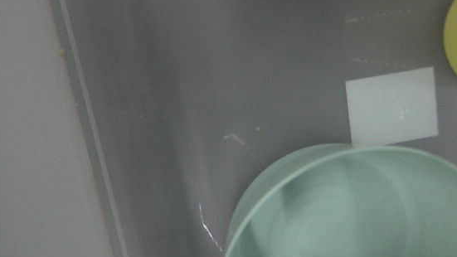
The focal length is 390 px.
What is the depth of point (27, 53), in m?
0.172
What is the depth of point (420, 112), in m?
0.192
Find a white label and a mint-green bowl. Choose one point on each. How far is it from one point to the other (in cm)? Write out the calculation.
White label: at (391, 103), depth: about 19.0 cm
Mint-green bowl: at (347, 216), depth: about 19.3 cm
Difference in the image plane: about 6.0 cm
Depth difference = 19.3 - 19.0 = 0.3 cm
Total distance = sqrt(difference in the image plane^2 + depth difference^2) = sqrt(6.0^2 + 0.3^2) = 6.0 cm
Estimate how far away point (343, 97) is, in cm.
18.7
